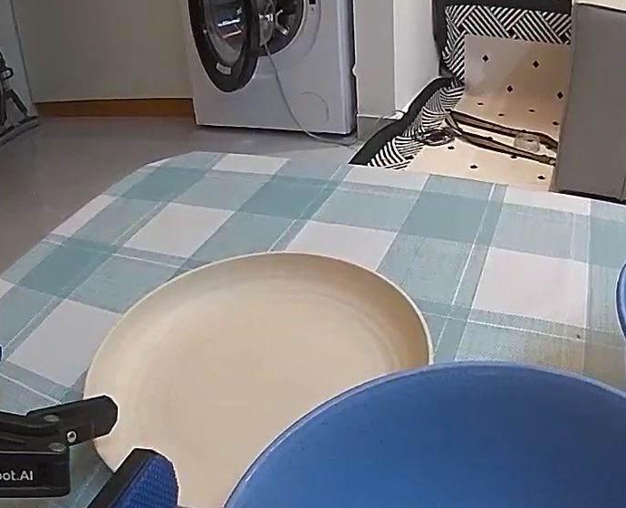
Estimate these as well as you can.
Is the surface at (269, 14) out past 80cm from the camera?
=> yes
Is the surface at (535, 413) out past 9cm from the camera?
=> yes
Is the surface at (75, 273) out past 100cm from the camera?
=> no
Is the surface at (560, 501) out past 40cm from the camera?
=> no
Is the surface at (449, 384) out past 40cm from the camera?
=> no
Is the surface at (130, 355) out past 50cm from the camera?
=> no
